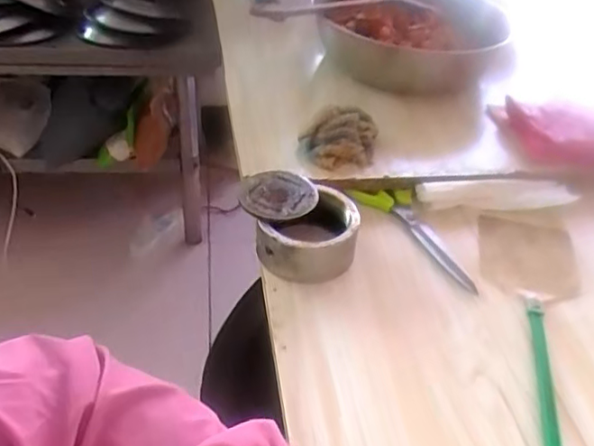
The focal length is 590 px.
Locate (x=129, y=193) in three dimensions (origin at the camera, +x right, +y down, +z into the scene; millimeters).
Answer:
(-436, -76, 1584)

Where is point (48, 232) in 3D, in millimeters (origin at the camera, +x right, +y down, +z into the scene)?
(-647, 25, 1598)

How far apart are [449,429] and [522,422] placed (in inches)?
2.44

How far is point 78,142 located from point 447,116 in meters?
0.966

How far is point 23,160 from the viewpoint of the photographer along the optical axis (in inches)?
56.50

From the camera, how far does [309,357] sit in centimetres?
53.6

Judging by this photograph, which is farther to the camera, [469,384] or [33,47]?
[33,47]

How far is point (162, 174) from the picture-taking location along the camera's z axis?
1.566 meters

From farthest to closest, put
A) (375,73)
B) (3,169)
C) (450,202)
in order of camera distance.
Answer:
(3,169) > (375,73) > (450,202)

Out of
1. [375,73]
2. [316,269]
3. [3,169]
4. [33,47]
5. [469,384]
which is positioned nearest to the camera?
[469,384]

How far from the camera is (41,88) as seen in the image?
141.7 centimetres

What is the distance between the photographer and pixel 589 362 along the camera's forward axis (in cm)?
55.2

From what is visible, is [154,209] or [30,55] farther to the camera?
[154,209]

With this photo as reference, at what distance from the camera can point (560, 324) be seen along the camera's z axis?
579 millimetres

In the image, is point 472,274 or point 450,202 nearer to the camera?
point 472,274

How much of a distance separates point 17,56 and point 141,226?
1.905 ft

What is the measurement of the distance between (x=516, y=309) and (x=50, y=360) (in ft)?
1.422

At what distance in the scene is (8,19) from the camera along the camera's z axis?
1242 mm

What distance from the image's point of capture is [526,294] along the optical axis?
601mm

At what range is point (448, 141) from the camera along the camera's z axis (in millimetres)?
907

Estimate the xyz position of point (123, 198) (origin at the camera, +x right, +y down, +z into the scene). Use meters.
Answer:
(-0.453, -0.065, 1.589)

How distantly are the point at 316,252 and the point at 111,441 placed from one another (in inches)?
13.12

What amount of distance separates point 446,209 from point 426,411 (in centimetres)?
27.3
